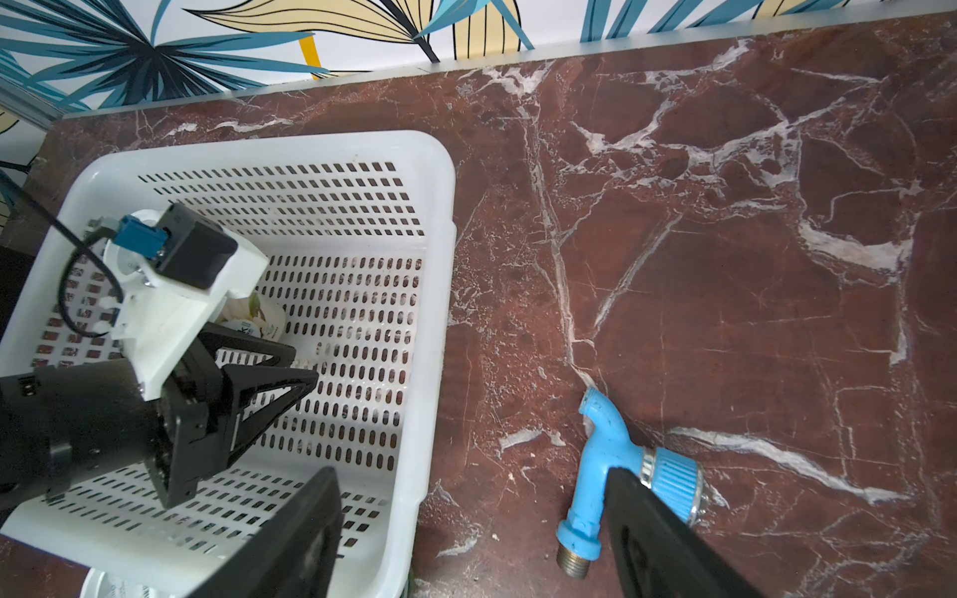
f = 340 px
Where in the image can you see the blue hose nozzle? [596, 455]
